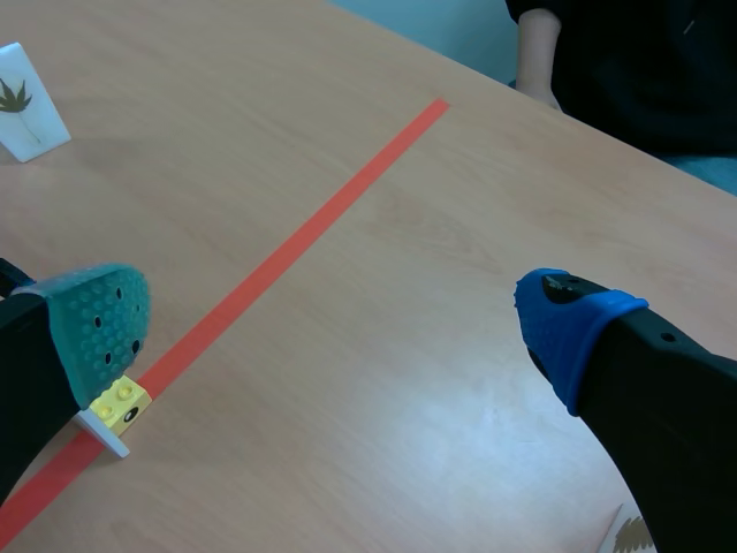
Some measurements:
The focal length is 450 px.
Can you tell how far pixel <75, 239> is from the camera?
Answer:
Relative to the camera, pixel <75, 239> sits at a depth of 15.0 inches.
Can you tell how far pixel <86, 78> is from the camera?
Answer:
Relative to the camera, pixel <86, 78> sits at a depth of 19.5 inches.
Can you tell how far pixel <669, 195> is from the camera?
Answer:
Relative to the camera, pixel <669, 195> sits at a depth of 20.7 inches.
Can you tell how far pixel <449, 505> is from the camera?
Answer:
Relative to the camera, pixel <449, 505> sits at a depth of 12.1 inches.
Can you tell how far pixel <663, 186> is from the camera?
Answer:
Relative to the camera, pixel <663, 186> sits at a depth of 21.0 inches.
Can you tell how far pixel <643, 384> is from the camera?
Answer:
Relative to the camera, pixel <643, 384> sits at a depth of 3.0 inches.
